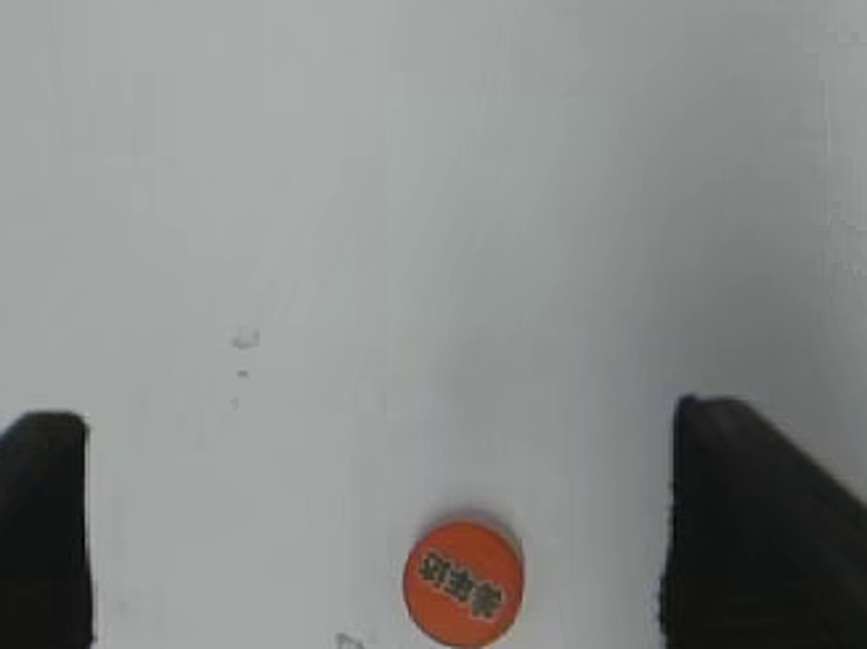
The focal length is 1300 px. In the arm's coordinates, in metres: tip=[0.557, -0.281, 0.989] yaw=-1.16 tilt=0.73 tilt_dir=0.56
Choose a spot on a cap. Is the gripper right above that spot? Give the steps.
Cap: pixel (465, 581)
Spot straight below the gripper: (480, 581)
Gap right in the picture ≈ -0.004 m
Gap up in the picture ≈ 0.001 m
Picture right, in the arm's axes = (cos(yaw), sin(yaw)) = (cos(-1.16), sin(-1.16)) = (0.399, -0.917)
Picture up, in the arm's axes = (-sin(yaw), cos(yaw)) = (0.917, 0.399)
Move = gap right × picture right + gap up × picture up = -0.004 × (0.399, -0.917) + 0.001 × (0.917, 0.399) = (-0.001, 0.004) m
Goal = tip + move = (0.557, -0.281) + (-0.001, 0.004) = (0.556, -0.277) m
Distance to move = √((-0.001)² + 0.004²) = 0.004 m
Lined up (within 0.02 m)? 0.004 < 0.02, so yes
